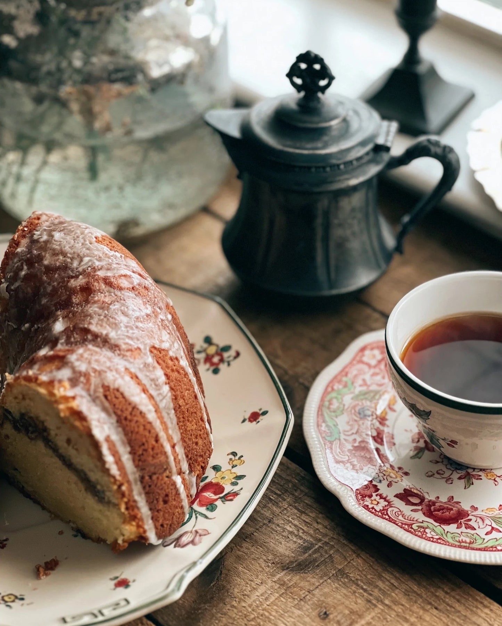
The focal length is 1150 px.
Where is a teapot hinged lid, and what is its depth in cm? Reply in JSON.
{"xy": [313, 120], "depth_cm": 66.9}
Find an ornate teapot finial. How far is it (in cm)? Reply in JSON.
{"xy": [310, 76], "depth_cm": 66.9}
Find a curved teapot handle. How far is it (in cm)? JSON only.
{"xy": [438, 190], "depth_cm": 70.6}
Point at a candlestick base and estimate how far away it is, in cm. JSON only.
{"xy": [417, 98], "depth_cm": 82.9}
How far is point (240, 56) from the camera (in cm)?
93.4
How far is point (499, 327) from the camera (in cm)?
63.7
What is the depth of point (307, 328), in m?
0.731
